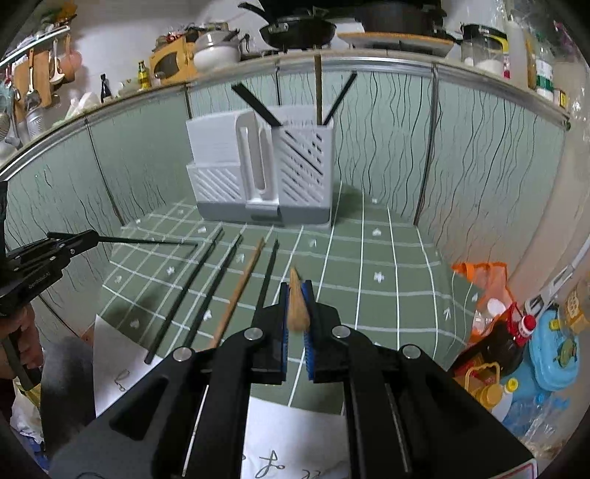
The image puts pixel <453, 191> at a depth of 49.8 centimetres.
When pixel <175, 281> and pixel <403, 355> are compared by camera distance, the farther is pixel <175, 281>.
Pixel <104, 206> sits 58.1 centimetres from the camera.
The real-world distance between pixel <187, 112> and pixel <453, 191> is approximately 101.6 centimetres.
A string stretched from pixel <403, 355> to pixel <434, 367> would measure 1.3 centimetres.
